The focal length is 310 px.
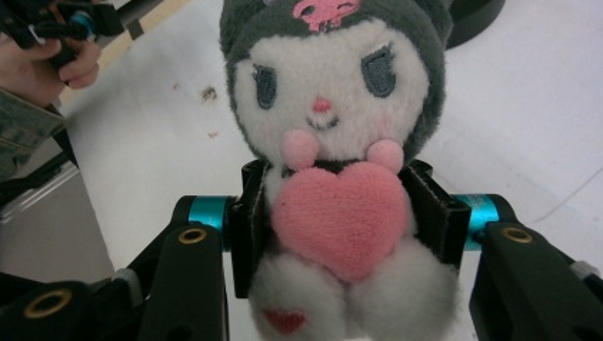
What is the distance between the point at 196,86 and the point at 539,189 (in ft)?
1.091

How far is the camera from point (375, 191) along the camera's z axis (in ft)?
0.238

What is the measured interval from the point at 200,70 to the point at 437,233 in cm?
34.8

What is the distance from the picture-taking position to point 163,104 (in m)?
0.355

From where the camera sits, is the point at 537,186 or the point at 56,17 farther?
the point at 56,17

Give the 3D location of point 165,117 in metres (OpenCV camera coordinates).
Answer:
(-0.152, -0.059, 0.344)

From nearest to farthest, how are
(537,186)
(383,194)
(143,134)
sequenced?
1. (383,194)
2. (537,186)
3. (143,134)

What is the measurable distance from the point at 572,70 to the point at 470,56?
0.071 meters

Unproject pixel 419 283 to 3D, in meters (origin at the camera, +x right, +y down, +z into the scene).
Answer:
(0.027, 0.026, 0.071)

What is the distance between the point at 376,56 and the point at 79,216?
1455 mm

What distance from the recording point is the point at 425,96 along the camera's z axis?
3.09 inches

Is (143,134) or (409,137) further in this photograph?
(143,134)

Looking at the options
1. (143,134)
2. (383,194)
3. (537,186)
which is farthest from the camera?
(143,134)

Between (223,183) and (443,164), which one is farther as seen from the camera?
(223,183)

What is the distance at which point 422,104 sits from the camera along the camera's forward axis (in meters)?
0.079

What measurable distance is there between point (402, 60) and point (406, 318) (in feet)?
0.195

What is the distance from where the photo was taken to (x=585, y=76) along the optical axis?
9.06 inches

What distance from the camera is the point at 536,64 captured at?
244mm

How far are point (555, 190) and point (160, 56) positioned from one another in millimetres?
429

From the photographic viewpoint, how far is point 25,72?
29.1 centimetres

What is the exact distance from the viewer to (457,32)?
0.839 ft

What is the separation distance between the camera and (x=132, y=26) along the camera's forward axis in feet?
1.565

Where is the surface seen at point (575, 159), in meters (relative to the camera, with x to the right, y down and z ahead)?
(0.185, -0.008, 0.209)
